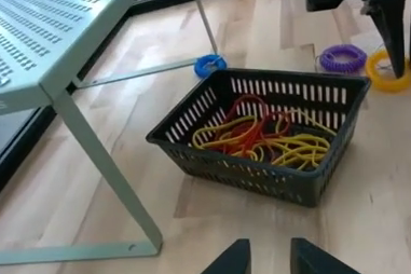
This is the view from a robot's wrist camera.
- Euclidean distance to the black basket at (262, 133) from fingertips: 22.8 centimetres
